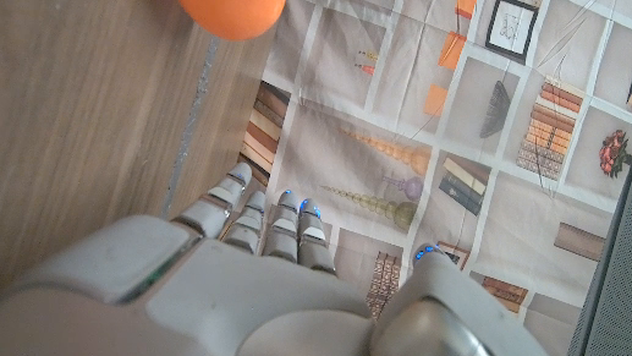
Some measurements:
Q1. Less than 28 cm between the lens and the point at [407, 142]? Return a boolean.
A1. False

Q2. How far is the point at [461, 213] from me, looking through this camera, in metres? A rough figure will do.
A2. About 0.57 m.

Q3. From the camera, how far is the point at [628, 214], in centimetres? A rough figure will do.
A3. About 114 cm.

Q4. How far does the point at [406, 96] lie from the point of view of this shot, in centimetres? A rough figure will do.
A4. About 56 cm.

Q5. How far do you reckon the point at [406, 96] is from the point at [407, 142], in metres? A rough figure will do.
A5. About 0.09 m.

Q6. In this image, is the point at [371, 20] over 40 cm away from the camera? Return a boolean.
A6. True

